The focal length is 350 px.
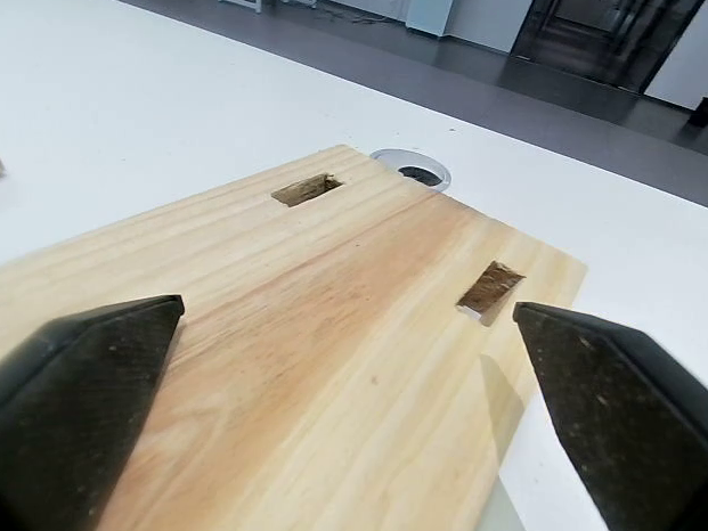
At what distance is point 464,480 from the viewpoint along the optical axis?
0.084 meters

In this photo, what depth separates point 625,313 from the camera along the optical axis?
7.03 inches

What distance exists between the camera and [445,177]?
260 mm

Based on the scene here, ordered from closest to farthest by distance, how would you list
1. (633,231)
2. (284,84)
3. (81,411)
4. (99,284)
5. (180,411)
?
(81,411), (180,411), (99,284), (633,231), (284,84)

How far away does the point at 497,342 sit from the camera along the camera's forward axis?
0.383 ft

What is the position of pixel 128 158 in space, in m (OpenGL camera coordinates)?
(-0.136, 0.064, -0.213)

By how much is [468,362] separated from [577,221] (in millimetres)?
191

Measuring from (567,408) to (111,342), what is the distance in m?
0.096

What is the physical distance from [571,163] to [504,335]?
26.7 centimetres

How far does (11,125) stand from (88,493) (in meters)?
0.263

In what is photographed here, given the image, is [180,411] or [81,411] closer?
[81,411]

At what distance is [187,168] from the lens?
21.4cm

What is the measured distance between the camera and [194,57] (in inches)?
13.90

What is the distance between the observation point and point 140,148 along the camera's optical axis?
0.222m

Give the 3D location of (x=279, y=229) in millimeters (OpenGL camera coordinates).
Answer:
(-30, 14, -141)

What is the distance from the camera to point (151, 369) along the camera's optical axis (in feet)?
0.251

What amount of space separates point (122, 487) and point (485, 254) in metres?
0.145

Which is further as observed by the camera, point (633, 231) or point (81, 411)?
point (633, 231)

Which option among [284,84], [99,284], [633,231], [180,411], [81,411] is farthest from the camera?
[284,84]

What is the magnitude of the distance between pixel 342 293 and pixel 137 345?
0.063 metres

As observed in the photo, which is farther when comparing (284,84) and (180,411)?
(284,84)

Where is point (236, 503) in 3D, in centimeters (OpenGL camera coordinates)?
(-2.6, -5.2, -7.3)

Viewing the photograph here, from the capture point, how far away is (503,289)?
0.461 ft
